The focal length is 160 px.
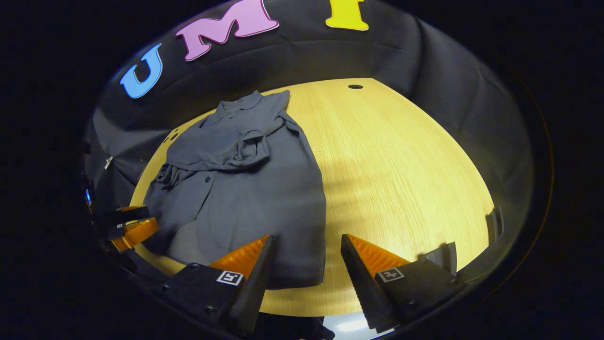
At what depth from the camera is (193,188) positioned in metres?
0.264

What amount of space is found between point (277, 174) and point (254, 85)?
504 millimetres

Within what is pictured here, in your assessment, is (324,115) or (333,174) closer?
(333,174)

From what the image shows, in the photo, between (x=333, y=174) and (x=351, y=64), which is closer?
(x=333, y=174)

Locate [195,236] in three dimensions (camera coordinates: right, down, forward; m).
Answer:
(-0.184, 0.123, 0.190)

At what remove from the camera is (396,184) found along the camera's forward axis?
190 millimetres

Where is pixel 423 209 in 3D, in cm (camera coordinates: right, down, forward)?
(16.7, 5.6, 15.5)

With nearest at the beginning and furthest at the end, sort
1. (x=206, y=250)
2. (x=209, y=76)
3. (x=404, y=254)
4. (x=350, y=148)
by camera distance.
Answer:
(x=404, y=254) → (x=206, y=250) → (x=350, y=148) → (x=209, y=76)

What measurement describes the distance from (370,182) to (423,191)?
89 millimetres

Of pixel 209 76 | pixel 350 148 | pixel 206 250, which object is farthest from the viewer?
pixel 209 76

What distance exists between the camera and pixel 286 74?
47.0cm

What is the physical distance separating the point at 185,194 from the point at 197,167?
0.255 feet

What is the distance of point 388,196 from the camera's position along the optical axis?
7.18 inches

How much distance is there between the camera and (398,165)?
207 mm

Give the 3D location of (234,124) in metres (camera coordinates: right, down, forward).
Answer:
(-0.196, -0.159, 0.383)

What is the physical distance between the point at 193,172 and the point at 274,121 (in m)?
0.239

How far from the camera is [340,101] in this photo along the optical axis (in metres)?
0.370

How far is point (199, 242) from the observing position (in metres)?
0.182

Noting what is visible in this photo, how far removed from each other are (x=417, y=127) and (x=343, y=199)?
26.1 centimetres

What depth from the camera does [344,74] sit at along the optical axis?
48.7 centimetres

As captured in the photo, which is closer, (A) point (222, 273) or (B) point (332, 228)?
(A) point (222, 273)

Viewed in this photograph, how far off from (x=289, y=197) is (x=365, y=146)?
0.537 ft

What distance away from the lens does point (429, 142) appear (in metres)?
0.219
